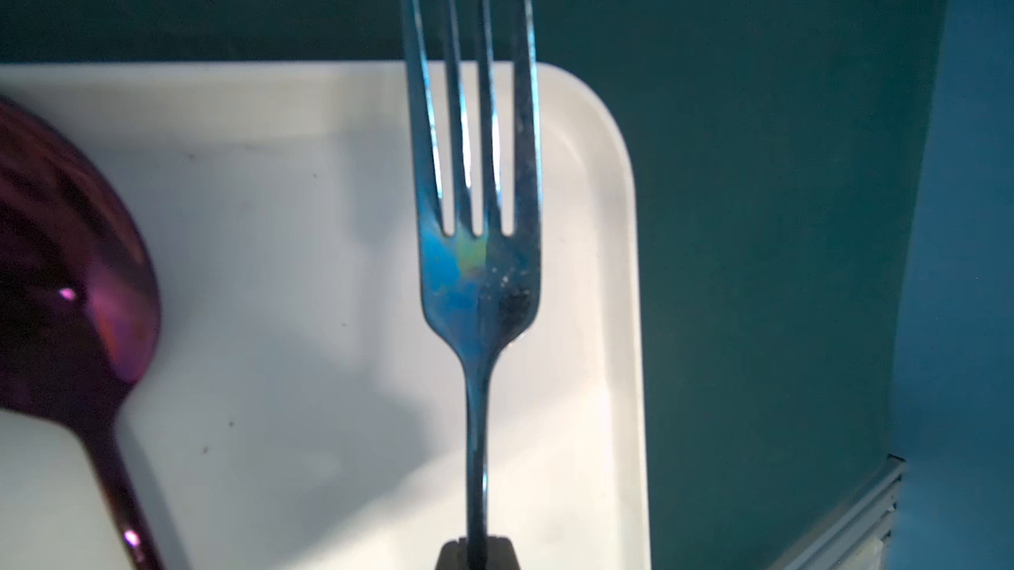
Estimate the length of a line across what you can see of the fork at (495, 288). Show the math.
Actual size ≈ 2.4 cm
Edge pixels: (421, 294), (539, 286)
Size in pixels = √((539 - 421)² + (294 - 286)²) = 118 px
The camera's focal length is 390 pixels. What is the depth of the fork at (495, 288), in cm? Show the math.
Depth = focal length · actual size / size in pixels = 390 · 2.4 / 118 = 7.9 cm
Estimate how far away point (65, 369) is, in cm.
7.0
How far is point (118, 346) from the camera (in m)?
0.074
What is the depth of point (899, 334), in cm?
31.0
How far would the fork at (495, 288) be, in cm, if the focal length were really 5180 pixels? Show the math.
Depth = focal length · actual size / size in pixels = 5180 · 2.4 / 118 = 105.4 cm
